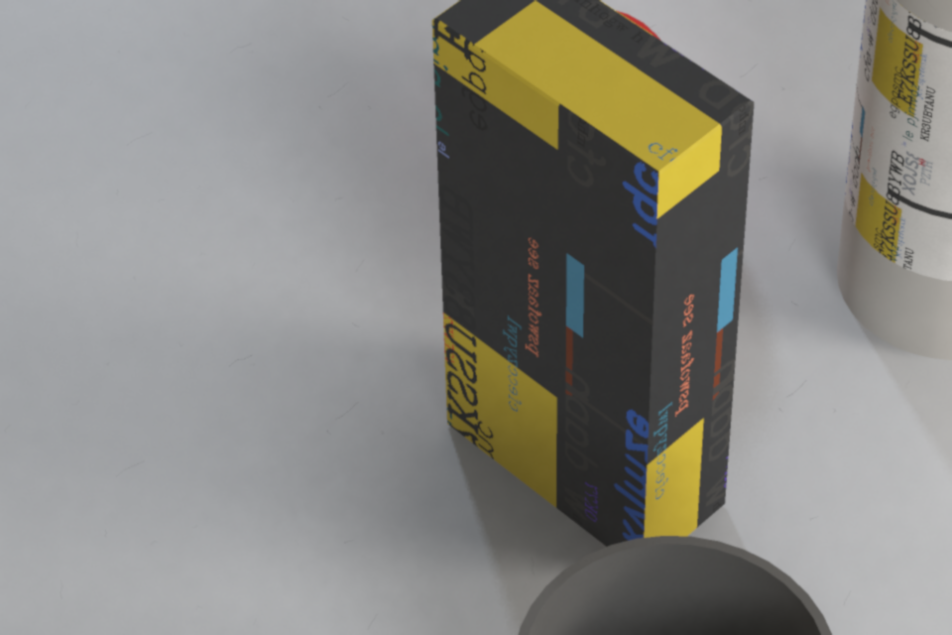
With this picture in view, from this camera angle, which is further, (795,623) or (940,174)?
(940,174)

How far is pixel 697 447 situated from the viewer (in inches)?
38.25

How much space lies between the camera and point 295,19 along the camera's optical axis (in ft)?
3.816

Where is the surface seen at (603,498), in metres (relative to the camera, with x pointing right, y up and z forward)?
(0.040, -0.057, 0.984)

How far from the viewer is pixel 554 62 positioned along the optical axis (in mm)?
881

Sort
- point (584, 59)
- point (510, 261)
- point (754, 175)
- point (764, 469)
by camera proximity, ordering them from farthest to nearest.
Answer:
1. point (754, 175)
2. point (764, 469)
3. point (510, 261)
4. point (584, 59)

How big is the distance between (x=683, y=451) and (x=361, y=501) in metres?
0.115

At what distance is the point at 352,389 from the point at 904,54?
0.221m

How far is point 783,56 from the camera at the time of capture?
45.13 inches

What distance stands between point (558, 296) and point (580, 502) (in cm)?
9.3

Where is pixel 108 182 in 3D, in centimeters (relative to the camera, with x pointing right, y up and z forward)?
(-13.1, 4.8, 111.1)

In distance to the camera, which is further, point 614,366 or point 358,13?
point 358,13

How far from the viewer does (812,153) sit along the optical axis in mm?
1114

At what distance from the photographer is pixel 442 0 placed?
1.168 m

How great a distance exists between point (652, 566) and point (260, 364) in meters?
0.202

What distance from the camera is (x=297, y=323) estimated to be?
1066 mm

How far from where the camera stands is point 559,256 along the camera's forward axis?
918 millimetres

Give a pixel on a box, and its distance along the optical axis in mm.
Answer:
[590, 259], 906 mm
